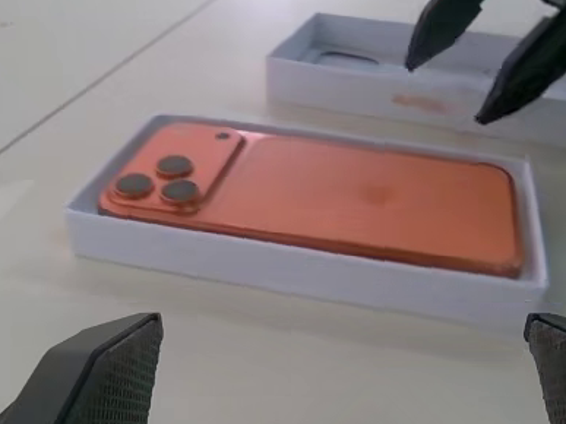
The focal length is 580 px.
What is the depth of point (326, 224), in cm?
22.0
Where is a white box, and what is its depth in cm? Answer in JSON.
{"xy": [312, 70], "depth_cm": 34.1}
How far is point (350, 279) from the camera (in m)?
0.216
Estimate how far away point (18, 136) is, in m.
0.320
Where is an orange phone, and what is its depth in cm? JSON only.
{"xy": [413, 231], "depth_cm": 21.8}
